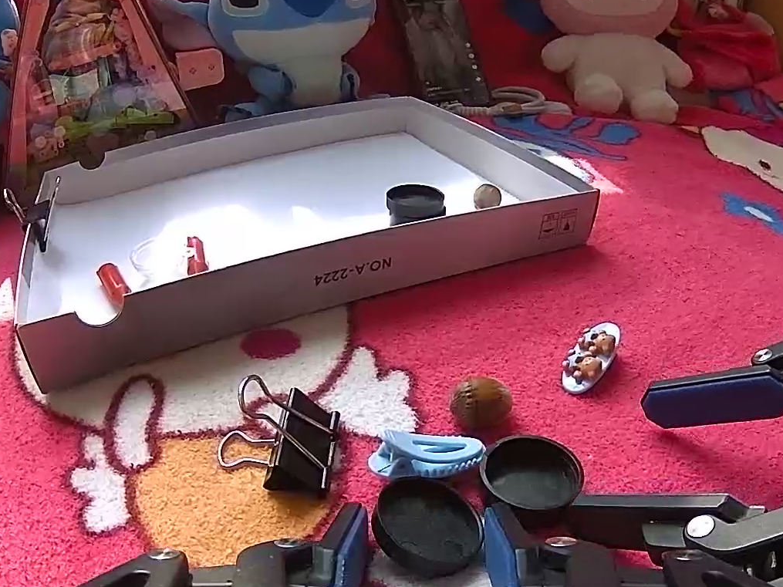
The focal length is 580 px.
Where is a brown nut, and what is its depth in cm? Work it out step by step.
Pixel: (480, 402)
Edge pixels: (454, 421), (507, 386)
Apparent size = √((507 - 454)² + (421 - 386)²) = 64 px
Actual size ≈ 2.3 cm
Depth = focal length × actual size / apparent size = 580 × 2.3 / 64 = 20.8 cm
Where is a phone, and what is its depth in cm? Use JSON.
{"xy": [442, 39], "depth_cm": 53.0}
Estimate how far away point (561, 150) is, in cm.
44.3
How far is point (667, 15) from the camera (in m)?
0.525
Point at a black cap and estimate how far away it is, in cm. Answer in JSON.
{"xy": [428, 525], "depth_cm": 16.6}
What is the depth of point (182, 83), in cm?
40.7
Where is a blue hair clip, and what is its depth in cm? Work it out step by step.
Pixel: (426, 452)
Edge pixels: (374, 452), (478, 464)
Apparent size = √((478 - 374)² + (464 - 452)²) = 105 px
Actual size ≈ 3.4 cm
Depth = focal length × actual size / apparent size = 580 × 3.4 / 105 = 18.8 cm
